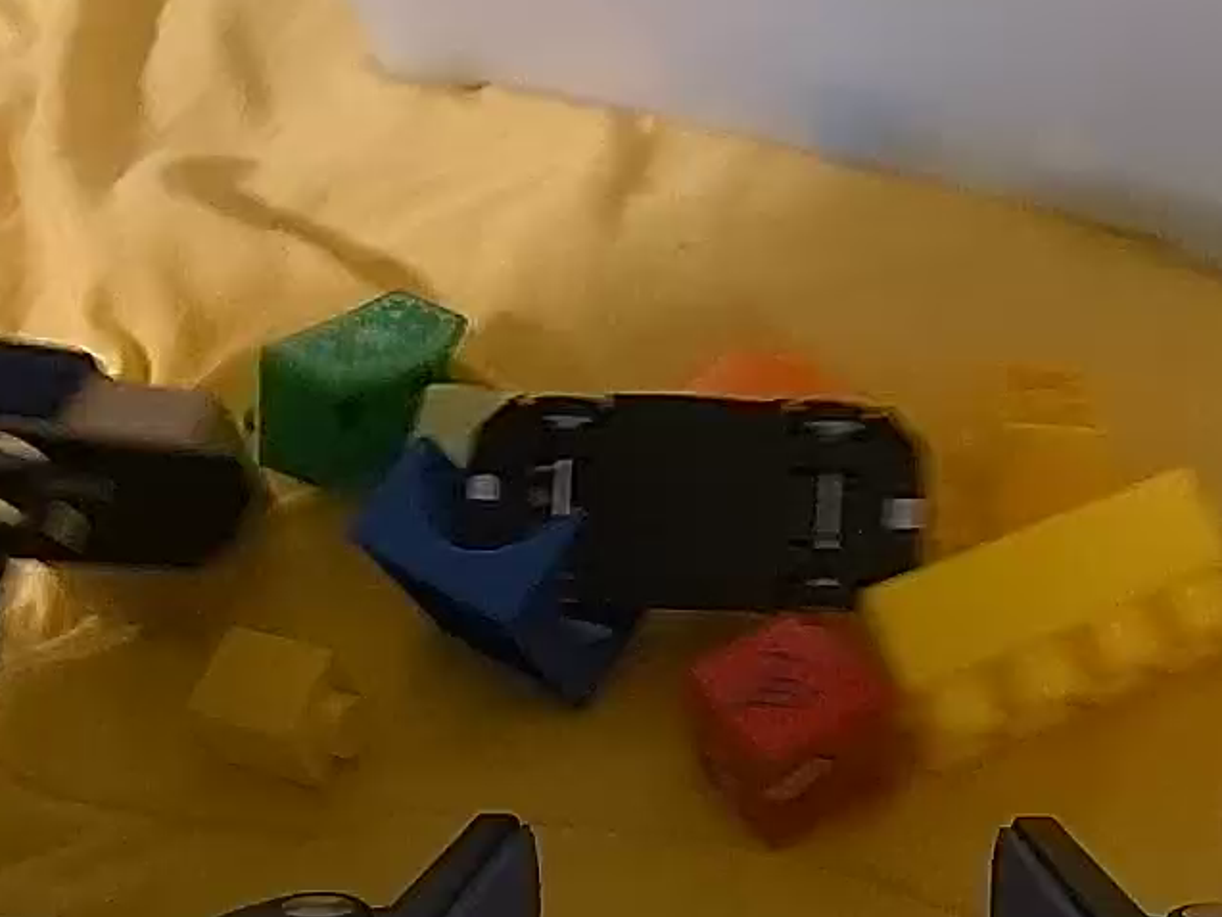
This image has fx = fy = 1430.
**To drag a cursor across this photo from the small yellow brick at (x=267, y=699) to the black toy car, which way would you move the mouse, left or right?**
right

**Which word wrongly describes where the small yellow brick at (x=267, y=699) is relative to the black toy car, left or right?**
right

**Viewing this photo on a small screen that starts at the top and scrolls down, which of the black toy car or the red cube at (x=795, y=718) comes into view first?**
the black toy car

